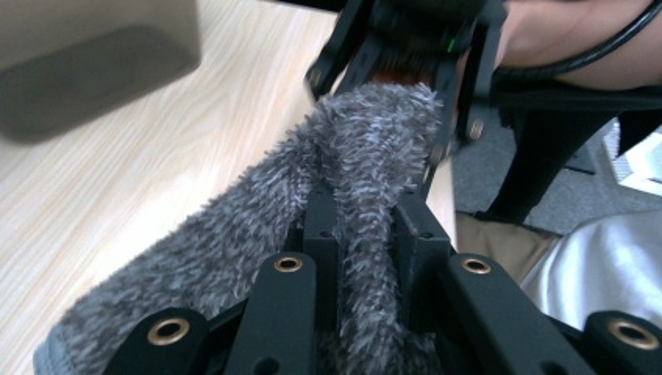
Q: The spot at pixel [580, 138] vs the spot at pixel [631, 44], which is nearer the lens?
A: The spot at pixel [631, 44]
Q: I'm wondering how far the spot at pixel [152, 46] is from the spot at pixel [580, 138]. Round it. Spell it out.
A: Fifty centimetres
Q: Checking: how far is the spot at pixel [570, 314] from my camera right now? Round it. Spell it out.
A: Thirty centimetres
